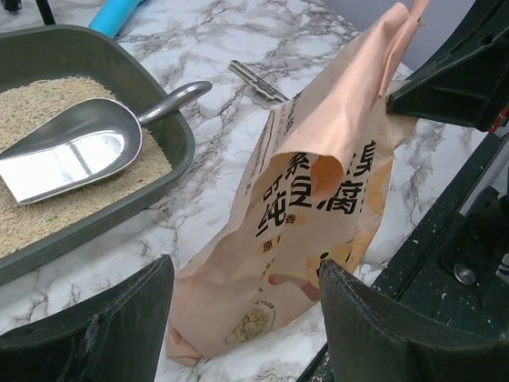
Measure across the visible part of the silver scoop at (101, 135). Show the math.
Real size ≈ 23.0 cm
Endpoints: (5, 184), (208, 82)
Size in the image = √((208 - 5)² + (184 - 82)²) = 227 px
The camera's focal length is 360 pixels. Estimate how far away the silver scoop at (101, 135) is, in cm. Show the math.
Depth = focal length × real size / size in the image = 360 × 23.0 / 227 = 36.5 cm
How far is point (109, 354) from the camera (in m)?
0.088
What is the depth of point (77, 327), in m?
0.077
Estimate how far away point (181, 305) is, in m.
0.278
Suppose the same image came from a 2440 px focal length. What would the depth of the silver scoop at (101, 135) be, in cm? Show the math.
Depth = focal length × real size / size in the image = 2440 × 23.0 / 227 = 247.2 cm
